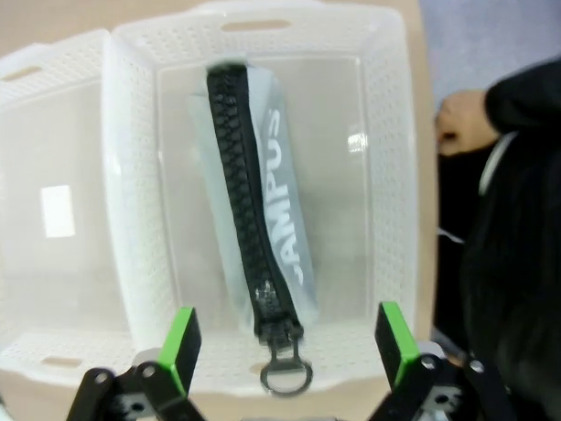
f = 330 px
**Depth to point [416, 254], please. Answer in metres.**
0.230 metres.

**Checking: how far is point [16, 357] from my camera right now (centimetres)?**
24.2 centimetres.

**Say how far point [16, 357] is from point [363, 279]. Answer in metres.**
0.369 metres.

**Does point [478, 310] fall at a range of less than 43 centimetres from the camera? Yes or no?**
Yes.

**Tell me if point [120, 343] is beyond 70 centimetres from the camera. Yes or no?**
No.

